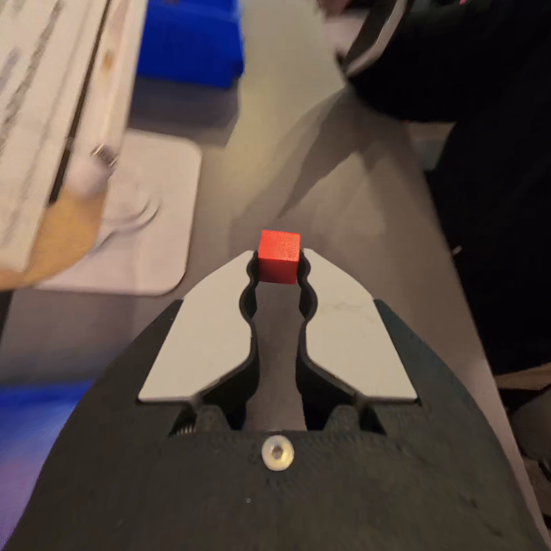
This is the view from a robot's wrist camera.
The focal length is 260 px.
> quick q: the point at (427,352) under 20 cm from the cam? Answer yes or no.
yes
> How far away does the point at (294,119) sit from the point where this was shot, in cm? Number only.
44.2
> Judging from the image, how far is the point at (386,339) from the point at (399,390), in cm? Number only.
1.7
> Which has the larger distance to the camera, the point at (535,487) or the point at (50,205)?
point at (535,487)
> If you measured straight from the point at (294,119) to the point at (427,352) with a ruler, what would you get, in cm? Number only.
47.1
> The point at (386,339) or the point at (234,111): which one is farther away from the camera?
point at (234,111)
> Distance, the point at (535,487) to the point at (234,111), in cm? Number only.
179.5
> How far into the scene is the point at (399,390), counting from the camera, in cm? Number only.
6.3
